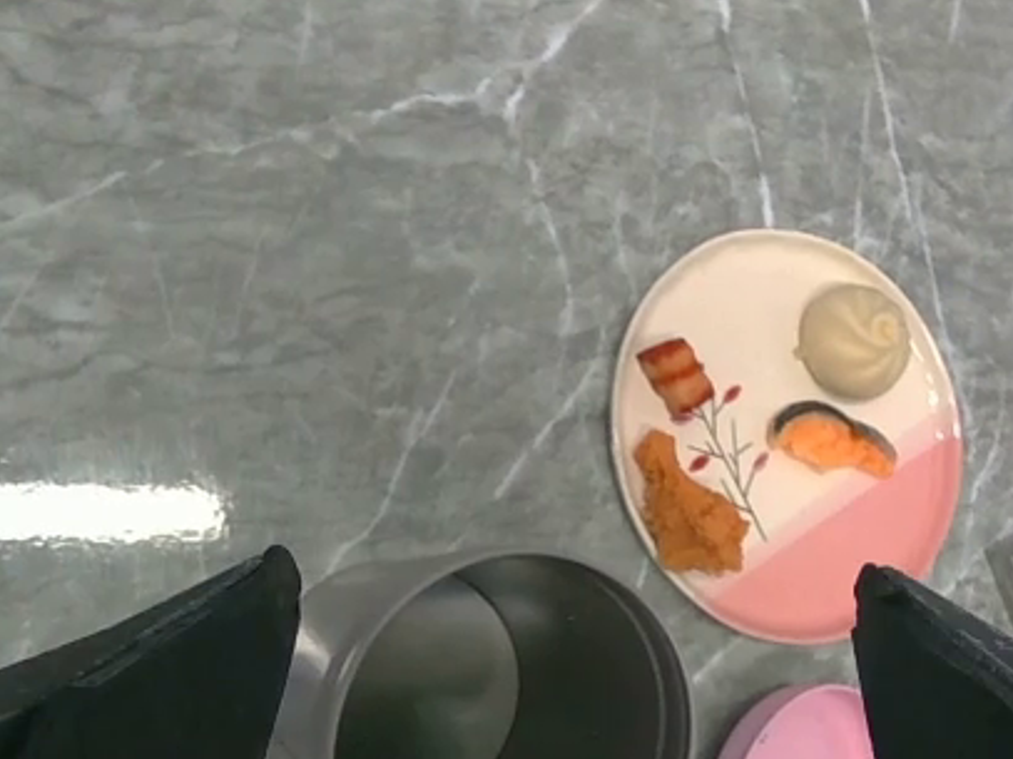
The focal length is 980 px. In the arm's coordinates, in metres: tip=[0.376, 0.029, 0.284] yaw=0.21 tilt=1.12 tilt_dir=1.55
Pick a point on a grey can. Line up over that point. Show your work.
Grey can: at (491, 732)
Spot straight below the gripper: (398, 608)
Error right in the image ≈ 0.076 m
Error up in the image ≈ -0.045 m
Image right, in the arm's axes = (cos(yaw), sin(yaw)) = (cos(0.21), sin(0.21)) = (0.978, 0.208)
Image up, in the arm's axes = (-sin(yaw), cos(yaw)) = (-0.208, 0.978)
Move = error right * image right + error up * image up = 0.076 * (0.978, 0.208) + (-0.045) * (-0.208, 0.978) = (0.084, -0.028) m
Target = tip + move = (0.376, 0.029) + (0.084, -0.028) = (0.460, 0.001) m
Distance to move = sqrt(0.084^2 + (-0.028)^2) = 0.089 m
Lined up before moving (within 0.02 m)? 0.089 >= 0.02, so no
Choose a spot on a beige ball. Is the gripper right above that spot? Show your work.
Beige ball: at (857, 337)
Spot straight below the gripper: (398, 608)
Error right in the image ≈ 0.245 m
Error up in the image ≈ 0.143 m
Image right, in the arm's axes = (cos(yaw), sin(yaw)) = (cos(0.21), sin(0.21)) = (0.978, 0.208)
Image up, in the arm's axes = (-sin(yaw), cos(yaw)) = (-0.208, 0.978)
Move = error right * image right + error up * image up = 0.245 * (0.978, 0.208) + 0.143 * (-0.208, 0.978) = (0.210, 0.191) m
Target = tip + move = (0.376, 0.029) + (0.210, 0.191) = (0.586, 0.220) m
Distance to move = sqrt(0.210^2 + 0.191^2) = 0.284 m
Lined up (within 0.02 m)? 0.284 >= 0.02, so no
